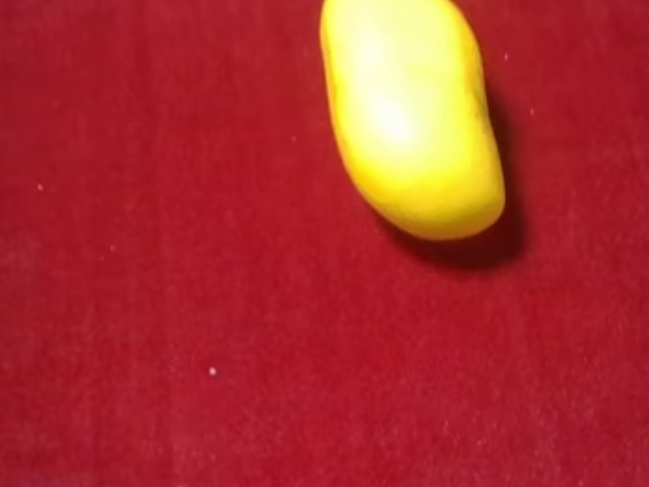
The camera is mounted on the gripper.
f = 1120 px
The 3D distance between point (203, 161) and point (34, 28) comes to 13.8 cm.
The camera is separated from point (203, 161) by 50.6 cm.
In this image, the depth of point (648, 299) is roughly 43.1 cm.
The camera is separated from point (224, 334) by 44.6 cm.
Relative to the camera, point (288, 24) is deeper than point (557, 288) by 11.6 cm.
The estimated depth of point (34, 28) from the camera is 57.8 cm.
The distance between the lens and point (613, 83) is 50.4 cm.
Measured in 3D, the distance from point (648, 299) to point (557, 288) is 3.4 cm.
